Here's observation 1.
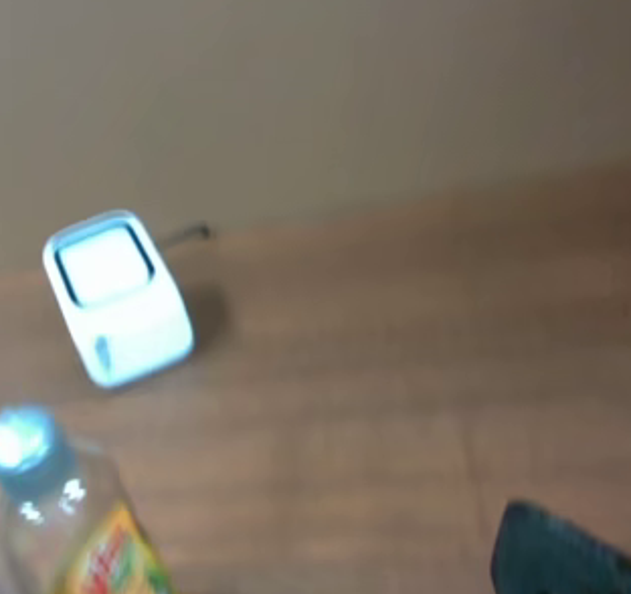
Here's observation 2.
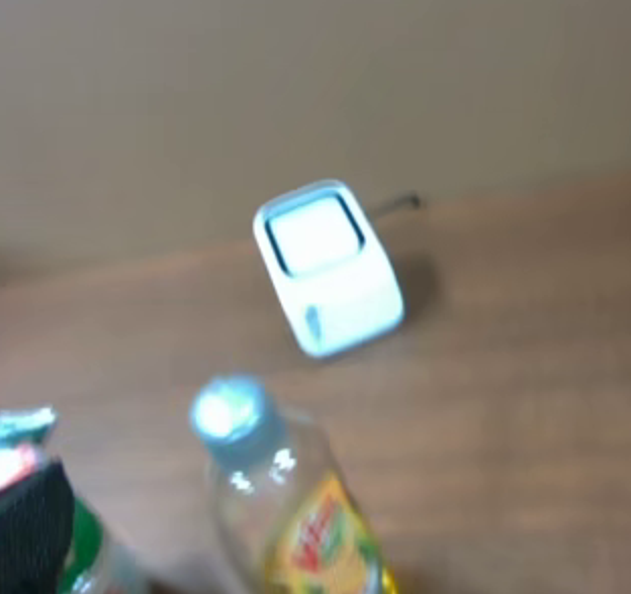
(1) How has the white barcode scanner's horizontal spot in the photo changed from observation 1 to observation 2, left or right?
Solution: right
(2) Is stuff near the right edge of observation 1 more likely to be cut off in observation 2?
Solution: yes
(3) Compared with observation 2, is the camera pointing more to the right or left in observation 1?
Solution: right
